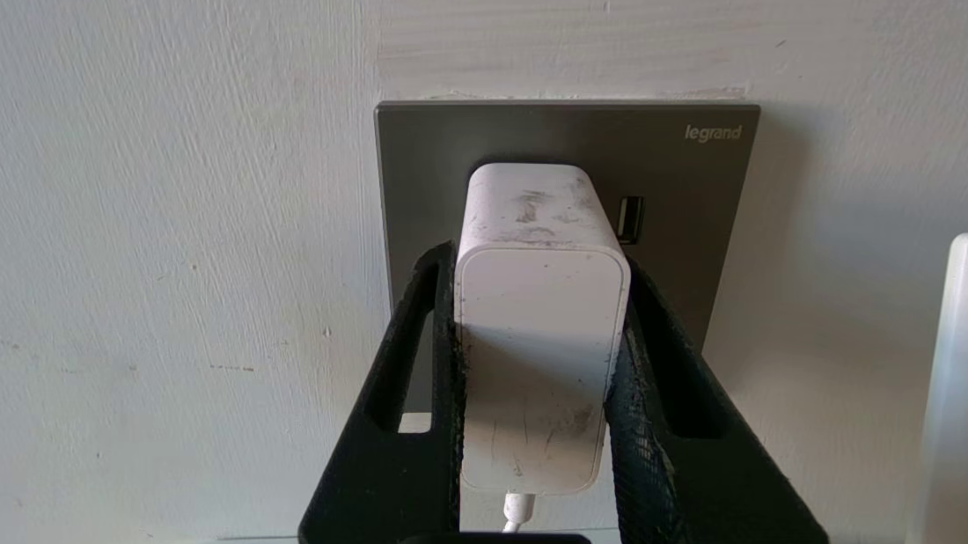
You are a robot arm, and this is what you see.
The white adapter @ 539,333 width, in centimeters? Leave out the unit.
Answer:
3
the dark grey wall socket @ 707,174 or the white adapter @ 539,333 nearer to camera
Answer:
white adapter
